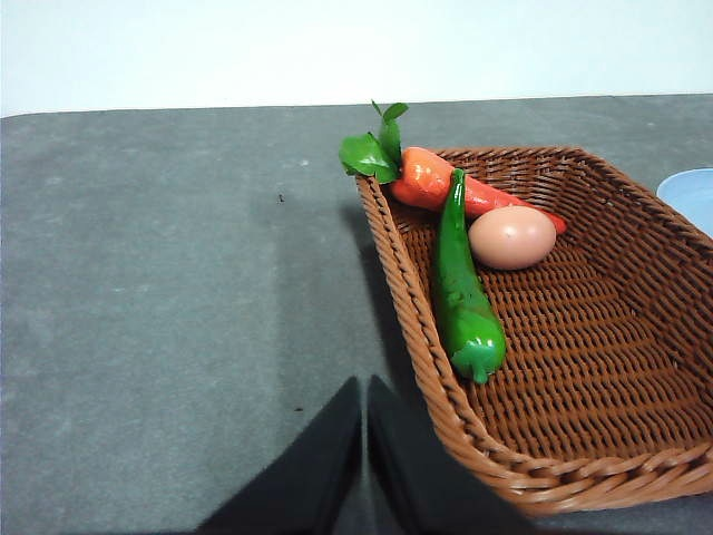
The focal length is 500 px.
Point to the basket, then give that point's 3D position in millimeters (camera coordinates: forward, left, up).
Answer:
(624, 280), at (347, -177, -8)

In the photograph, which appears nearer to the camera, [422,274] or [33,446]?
[33,446]

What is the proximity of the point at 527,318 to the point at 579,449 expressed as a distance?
97 mm

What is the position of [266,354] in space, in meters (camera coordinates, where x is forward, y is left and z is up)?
(0.308, 0.060, -0.053)

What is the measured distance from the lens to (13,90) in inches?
25.94

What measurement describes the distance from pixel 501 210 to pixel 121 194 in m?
0.351

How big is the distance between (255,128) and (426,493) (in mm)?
627

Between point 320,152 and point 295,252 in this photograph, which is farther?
point 320,152

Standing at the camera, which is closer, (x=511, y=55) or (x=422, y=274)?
(x=422, y=274)

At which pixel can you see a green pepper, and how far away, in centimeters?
[464, 300], 28.3 centimeters

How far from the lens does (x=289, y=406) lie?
0.275 meters

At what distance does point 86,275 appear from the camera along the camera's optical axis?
0.372 metres

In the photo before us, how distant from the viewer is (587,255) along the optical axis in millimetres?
384

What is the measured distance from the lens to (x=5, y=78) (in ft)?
2.125

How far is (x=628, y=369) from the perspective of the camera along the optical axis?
28.8 centimetres

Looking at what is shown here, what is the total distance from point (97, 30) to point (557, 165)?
1.897 ft

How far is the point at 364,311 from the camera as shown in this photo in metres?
0.344

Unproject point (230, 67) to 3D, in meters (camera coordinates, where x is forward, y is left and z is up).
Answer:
(0.687, 0.182, 0.272)

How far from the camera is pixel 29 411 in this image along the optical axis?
0.268 meters
